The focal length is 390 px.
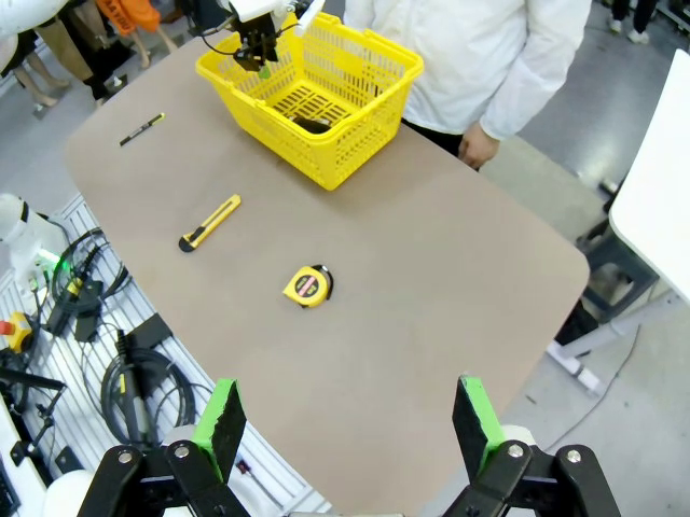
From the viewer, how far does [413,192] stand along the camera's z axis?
2.267 ft

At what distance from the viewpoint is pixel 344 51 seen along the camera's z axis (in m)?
0.672

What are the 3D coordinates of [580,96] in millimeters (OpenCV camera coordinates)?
(1502, -1100, 2017)

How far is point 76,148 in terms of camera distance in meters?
0.827

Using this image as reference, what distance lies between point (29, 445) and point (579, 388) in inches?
74.18

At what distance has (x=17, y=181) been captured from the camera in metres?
2.060

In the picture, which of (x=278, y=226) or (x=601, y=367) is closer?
(x=278, y=226)

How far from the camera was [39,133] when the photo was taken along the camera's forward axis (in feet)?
7.367

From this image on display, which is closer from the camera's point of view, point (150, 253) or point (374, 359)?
point (374, 359)

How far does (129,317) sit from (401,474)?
0.659 metres

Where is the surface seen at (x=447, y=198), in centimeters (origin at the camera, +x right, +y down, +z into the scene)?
(18.5, -12.6, 68.2)

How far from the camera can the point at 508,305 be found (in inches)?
23.62

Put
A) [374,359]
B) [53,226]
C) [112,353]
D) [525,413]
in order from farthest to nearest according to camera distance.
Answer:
1. [525,413]
2. [53,226]
3. [112,353]
4. [374,359]

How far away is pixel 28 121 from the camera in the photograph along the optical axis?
235.2 centimetres

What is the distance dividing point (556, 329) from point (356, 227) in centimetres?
38.2

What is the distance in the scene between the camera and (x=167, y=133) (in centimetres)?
80.4

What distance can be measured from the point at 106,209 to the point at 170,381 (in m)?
0.393

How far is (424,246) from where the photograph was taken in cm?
64.9

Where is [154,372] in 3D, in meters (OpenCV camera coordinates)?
(-0.390, 0.212, 0.721)

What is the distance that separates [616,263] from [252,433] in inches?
50.88

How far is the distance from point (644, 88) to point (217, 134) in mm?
2971

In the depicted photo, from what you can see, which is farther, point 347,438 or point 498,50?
point 498,50

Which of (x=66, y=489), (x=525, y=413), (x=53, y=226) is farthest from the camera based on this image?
(x=525, y=413)
